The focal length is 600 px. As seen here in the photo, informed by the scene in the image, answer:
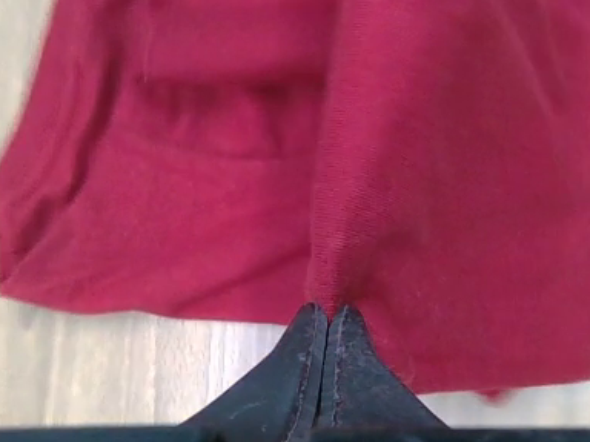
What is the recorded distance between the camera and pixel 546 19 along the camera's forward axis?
252mm

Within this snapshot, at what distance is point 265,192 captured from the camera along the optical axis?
0.281 m

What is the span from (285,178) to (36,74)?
13.2cm

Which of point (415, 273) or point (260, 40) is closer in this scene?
point (415, 273)

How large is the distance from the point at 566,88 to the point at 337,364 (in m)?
0.207

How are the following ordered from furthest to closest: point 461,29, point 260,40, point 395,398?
point 260,40, point 461,29, point 395,398

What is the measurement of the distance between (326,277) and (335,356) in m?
0.071

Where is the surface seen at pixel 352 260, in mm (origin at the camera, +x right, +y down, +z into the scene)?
(17, 12, 179)

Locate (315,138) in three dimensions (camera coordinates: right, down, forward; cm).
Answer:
(1.0, -3.7, 27.7)

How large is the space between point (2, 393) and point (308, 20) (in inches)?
9.22

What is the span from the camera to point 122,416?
29.8 centimetres

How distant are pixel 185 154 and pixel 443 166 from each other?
12.2cm

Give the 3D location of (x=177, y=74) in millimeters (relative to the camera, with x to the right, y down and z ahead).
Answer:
(-52, -66, 281)

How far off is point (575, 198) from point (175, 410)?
211mm

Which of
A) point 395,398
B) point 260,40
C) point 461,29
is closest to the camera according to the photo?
point 395,398

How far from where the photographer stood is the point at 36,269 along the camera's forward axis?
0.973ft

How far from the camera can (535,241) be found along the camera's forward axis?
0.835 feet

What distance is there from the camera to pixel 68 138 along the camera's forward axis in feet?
0.948

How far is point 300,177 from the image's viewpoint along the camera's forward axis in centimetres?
27.8

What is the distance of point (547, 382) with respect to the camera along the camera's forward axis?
257 mm

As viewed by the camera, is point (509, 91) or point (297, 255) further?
point (297, 255)

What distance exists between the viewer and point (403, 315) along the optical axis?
0.244 metres

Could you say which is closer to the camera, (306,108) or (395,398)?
(395,398)
